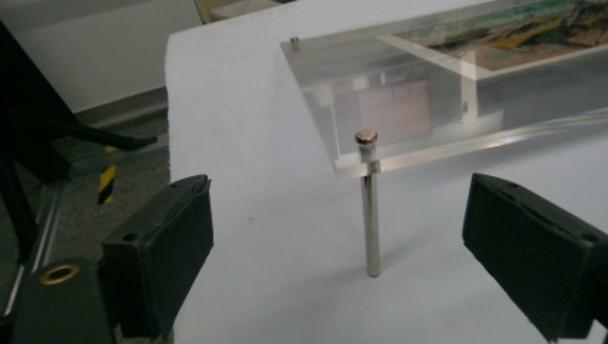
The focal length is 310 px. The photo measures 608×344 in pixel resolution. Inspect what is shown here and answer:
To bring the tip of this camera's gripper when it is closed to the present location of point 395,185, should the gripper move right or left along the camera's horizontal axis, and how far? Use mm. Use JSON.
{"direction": "right", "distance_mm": 43}

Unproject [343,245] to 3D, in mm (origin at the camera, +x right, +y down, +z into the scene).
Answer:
(20, 38, 159)

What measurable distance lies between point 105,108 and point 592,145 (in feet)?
4.671

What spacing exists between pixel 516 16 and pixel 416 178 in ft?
0.754

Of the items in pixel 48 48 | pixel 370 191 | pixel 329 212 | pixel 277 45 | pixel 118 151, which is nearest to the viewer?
pixel 370 191

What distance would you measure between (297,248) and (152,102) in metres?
1.348

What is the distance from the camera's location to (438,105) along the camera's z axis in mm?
222

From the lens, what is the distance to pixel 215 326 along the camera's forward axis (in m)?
0.142

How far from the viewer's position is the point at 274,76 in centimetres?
28.0

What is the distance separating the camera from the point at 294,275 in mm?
152

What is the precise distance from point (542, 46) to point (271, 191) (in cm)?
25.1

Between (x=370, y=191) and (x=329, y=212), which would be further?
(x=329, y=212)

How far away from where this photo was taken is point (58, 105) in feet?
3.418

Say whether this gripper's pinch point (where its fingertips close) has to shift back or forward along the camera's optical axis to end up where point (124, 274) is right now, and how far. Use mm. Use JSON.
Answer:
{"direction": "back", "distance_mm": 52}

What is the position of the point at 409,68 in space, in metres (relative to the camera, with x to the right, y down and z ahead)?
(0.087, -0.087, 0.258)

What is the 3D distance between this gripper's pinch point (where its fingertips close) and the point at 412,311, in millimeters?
68

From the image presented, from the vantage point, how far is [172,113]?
0.860ft

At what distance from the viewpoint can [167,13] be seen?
1.151 m

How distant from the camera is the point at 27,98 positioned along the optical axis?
944 mm

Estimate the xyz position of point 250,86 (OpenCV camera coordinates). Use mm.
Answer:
(-48, -75, 274)

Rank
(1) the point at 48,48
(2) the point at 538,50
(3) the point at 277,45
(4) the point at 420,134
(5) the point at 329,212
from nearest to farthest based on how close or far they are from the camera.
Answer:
1. (5) the point at 329,212
2. (4) the point at 420,134
3. (2) the point at 538,50
4. (3) the point at 277,45
5. (1) the point at 48,48

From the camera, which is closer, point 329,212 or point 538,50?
point 329,212

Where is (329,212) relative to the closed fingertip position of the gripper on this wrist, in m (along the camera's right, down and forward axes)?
(0.004, 0.015, 0.060)

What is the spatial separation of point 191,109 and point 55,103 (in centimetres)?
107.8

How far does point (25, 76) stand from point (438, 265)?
3.971 feet

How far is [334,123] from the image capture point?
0.223 m

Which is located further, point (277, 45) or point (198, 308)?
point (277, 45)
